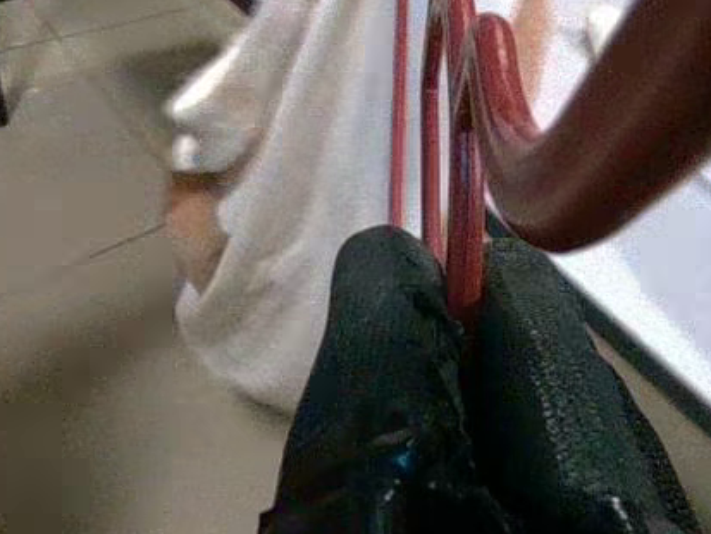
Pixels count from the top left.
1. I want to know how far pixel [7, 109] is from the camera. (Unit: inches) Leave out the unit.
51.6
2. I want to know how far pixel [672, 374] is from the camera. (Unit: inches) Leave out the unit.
11.0
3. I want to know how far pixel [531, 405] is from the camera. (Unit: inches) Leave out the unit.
2.4
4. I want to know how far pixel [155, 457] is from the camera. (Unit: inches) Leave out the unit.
37.8
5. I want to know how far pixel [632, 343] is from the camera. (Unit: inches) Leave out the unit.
11.3
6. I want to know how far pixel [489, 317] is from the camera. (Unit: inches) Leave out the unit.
2.9
